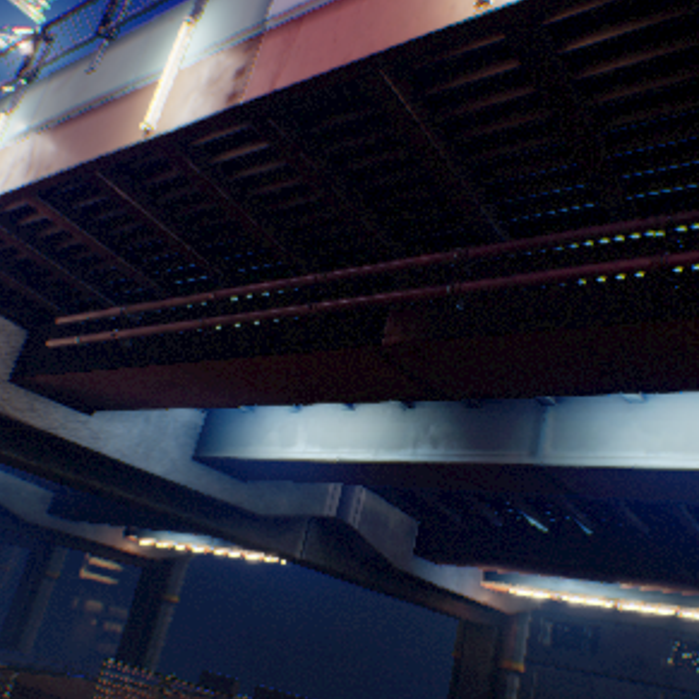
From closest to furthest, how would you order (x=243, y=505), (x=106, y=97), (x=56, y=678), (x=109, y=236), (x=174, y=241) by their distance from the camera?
1. (x=106, y=97)
2. (x=174, y=241)
3. (x=109, y=236)
4. (x=243, y=505)
5. (x=56, y=678)

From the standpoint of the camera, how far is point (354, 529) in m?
26.5

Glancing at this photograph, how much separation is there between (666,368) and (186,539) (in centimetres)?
4001

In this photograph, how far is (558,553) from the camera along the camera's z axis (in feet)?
83.2

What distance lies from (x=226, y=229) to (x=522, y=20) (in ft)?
21.9

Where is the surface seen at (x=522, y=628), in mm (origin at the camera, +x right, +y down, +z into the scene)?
(8450, 13496, 36175)

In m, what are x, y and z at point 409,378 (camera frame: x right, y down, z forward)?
(0.98, 0.47, 12.05)

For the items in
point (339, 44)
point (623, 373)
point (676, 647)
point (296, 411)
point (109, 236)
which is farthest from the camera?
point (676, 647)

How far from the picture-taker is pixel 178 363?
14.1 meters

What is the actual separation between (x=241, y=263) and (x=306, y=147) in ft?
12.5

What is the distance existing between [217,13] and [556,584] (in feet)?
86.5

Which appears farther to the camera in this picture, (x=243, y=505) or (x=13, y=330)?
(x=243, y=505)

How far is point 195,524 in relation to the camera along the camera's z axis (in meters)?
23.6

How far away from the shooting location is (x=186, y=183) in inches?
467

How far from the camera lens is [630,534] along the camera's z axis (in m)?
24.1

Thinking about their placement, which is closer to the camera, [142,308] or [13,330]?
[142,308]

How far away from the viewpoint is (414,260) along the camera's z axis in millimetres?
10864

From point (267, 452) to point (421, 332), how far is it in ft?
32.5

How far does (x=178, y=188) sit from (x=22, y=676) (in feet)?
65.5

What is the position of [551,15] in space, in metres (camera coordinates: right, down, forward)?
(1.96, -3.20, 7.41)

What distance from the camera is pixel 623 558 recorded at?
23933mm

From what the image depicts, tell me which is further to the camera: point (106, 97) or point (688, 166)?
point (106, 97)

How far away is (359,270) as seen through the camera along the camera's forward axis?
11.5 meters
